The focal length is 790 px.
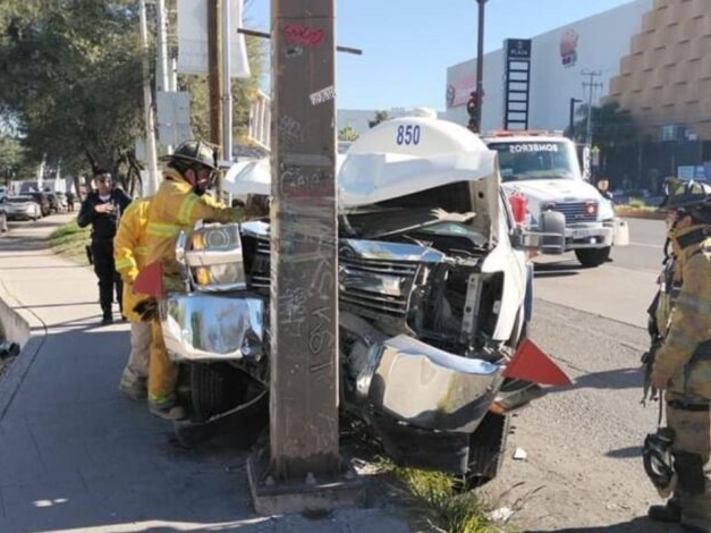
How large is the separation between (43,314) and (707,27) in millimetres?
70700

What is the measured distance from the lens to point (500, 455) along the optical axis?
13.9 ft

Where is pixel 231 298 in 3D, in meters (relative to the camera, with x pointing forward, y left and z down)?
(4.03, 0.63, 0.16)

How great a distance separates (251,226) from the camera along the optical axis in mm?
4505

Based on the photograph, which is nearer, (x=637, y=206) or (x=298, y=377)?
(x=298, y=377)

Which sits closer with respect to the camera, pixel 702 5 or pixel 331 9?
pixel 331 9

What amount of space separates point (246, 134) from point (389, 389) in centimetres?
2228

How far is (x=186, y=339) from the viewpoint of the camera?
3.97 m

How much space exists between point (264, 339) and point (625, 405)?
3.21 m

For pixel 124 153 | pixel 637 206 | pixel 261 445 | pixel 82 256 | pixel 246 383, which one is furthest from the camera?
pixel 637 206

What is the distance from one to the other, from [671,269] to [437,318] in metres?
1.17

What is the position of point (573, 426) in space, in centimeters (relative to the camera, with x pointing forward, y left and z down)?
(547, -150, 111)

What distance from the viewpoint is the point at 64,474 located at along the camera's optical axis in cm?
431

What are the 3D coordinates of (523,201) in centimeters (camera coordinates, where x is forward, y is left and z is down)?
(1192, -253, -98)

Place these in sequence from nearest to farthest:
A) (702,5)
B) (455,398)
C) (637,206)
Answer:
1. (455,398)
2. (637,206)
3. (702,5)

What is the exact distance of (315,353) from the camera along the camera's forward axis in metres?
3.73

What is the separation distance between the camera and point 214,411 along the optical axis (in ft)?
15.9

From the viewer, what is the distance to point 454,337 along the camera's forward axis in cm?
397

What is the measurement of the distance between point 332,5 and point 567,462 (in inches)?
119

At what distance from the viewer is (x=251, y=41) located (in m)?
23.2

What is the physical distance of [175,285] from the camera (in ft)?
15.9

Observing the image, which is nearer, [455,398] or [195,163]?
[455,398]

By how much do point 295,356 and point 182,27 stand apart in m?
7.90
